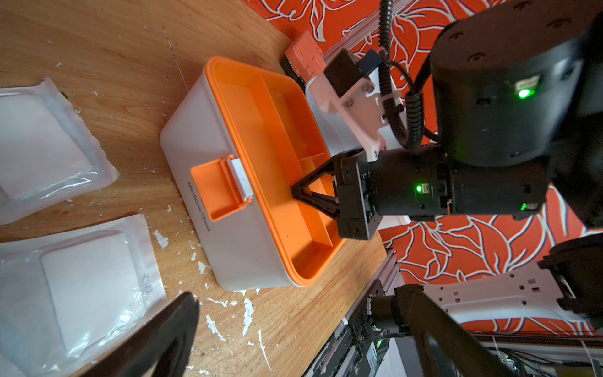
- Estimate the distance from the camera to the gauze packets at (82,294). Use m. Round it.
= 0.17
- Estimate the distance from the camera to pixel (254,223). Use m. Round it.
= 0.19
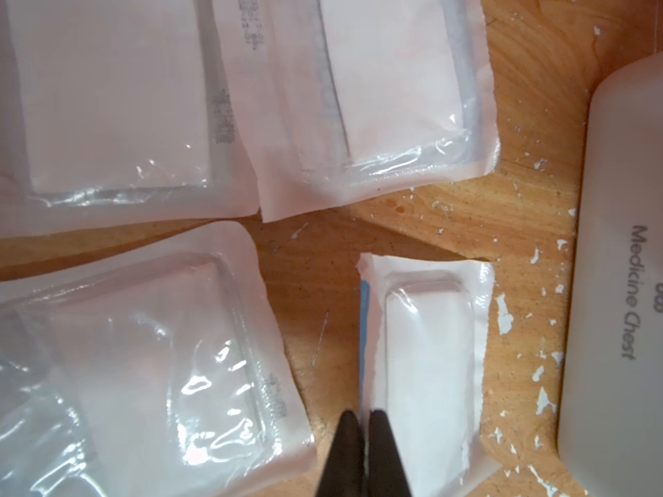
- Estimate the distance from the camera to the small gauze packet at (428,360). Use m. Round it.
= 0.15
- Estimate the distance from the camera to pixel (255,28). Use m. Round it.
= 0.12
